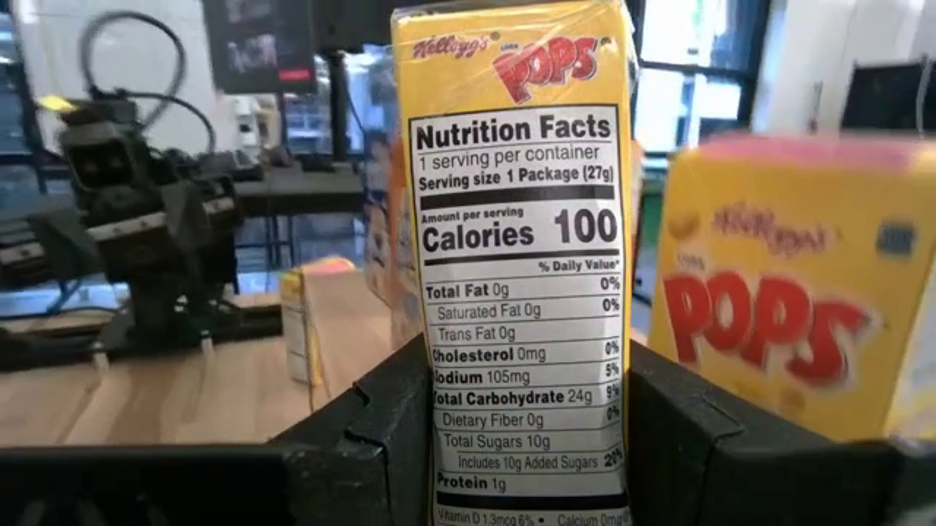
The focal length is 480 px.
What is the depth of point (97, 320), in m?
0.63
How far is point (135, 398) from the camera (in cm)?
48.0
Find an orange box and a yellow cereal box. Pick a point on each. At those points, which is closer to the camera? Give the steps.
Orange box: at (794, 306), depth: about 12.5 cm
Yellow cereal box: at (512, 66), depth: about 7.9 cm
Compare the depths: 7.9 < 12.5
Closer to the camera: yellow cereal box
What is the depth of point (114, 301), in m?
0.68
